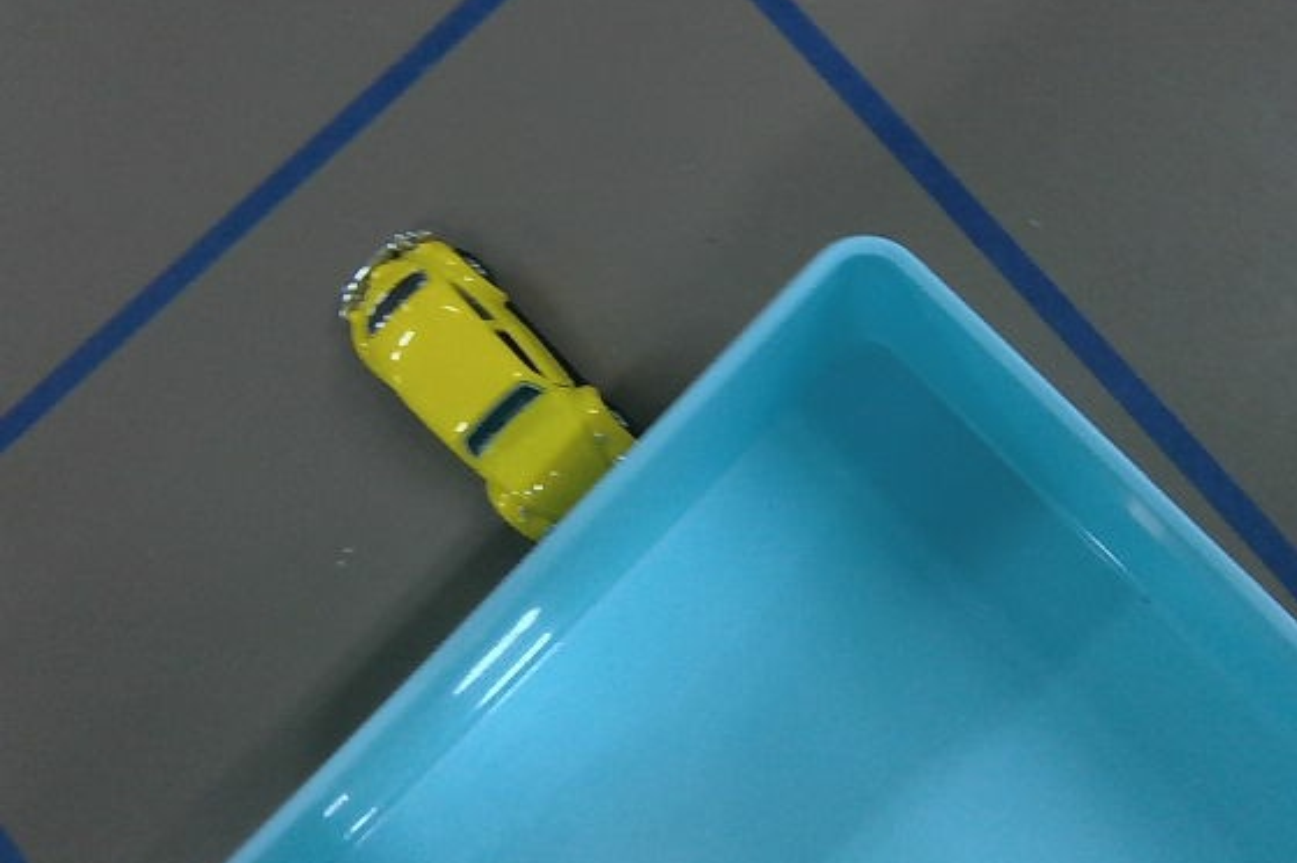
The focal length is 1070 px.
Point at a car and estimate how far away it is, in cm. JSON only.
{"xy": [442, 332], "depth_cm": 32.2}
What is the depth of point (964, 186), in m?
0.34
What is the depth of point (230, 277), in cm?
37.3
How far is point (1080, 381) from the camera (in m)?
0.33
